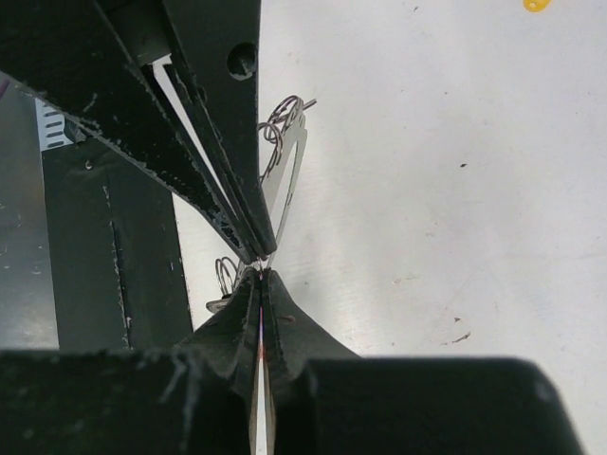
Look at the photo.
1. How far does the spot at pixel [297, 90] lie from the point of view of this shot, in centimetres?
41 cm
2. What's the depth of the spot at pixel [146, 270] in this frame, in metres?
0.38 m
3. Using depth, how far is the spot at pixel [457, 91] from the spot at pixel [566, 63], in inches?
4 in
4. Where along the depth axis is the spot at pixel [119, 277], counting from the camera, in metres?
0.38 m
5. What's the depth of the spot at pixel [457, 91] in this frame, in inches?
16 in
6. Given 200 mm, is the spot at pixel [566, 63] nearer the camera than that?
no
